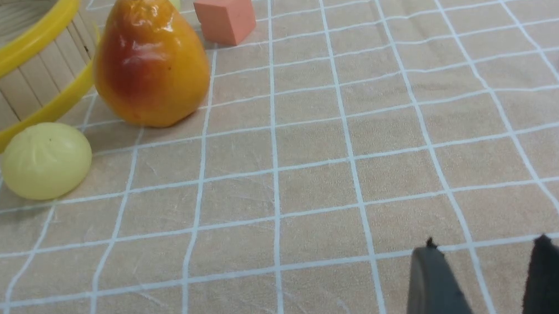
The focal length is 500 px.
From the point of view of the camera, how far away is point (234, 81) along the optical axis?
0.398m

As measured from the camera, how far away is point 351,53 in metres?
0.398

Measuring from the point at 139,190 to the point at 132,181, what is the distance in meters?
0.011

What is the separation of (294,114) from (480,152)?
0.126 m

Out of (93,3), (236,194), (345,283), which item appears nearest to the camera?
(345,283)

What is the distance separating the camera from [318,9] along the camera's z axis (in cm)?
46.0

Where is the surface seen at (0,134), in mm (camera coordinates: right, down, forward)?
(-203, -17, 371)

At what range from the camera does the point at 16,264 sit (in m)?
0.298

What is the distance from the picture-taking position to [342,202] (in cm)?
28.9

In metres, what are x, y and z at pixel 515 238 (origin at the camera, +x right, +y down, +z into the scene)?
(0.118, 0.041, 0.252)

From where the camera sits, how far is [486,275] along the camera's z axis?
24.0cm

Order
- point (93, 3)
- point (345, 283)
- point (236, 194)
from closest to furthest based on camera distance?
point (345, 283) < point (236, 194) < point (93, 3)

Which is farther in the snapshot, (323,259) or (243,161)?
(243,161)

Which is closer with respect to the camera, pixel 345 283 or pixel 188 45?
pixel 345 283

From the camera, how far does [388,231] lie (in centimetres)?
26.9

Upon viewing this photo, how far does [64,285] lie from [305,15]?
0.300 metres

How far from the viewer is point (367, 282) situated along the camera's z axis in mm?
249

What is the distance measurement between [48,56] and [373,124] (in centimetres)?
24.1

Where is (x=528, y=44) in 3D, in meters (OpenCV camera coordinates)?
(0.180, -0.081, 0.366)

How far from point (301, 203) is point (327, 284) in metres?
0.057

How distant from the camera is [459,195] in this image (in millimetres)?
277

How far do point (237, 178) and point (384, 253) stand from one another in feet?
0.350

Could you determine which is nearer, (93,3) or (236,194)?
(236,194)
